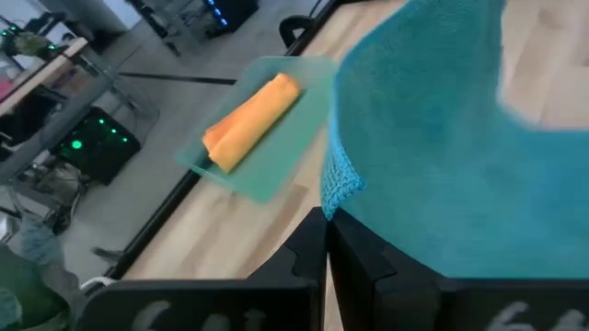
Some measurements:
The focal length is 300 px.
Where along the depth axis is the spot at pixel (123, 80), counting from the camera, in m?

2.795 metres

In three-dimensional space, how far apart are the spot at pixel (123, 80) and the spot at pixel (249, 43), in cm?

124.6 centimetres

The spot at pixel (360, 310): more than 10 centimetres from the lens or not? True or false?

False

